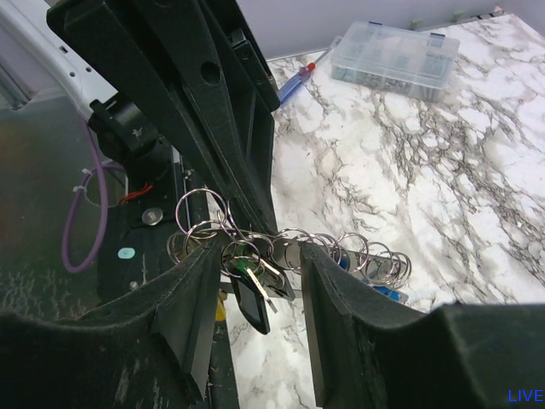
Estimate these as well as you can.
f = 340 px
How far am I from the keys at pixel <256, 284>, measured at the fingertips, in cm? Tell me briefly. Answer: 2.0 cm.
